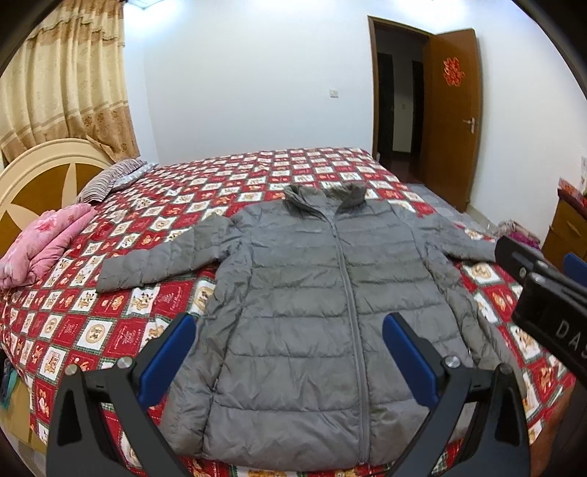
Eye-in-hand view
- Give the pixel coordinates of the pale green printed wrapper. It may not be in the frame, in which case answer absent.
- absent
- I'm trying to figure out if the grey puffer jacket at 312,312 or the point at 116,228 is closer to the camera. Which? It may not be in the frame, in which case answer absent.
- the grey puffer jacket at 312,312
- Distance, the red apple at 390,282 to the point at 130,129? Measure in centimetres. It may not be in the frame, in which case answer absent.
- absent
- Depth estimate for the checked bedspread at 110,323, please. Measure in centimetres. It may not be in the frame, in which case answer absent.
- about 32.6 cm
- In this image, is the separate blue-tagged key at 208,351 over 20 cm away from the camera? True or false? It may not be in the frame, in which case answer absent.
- absent
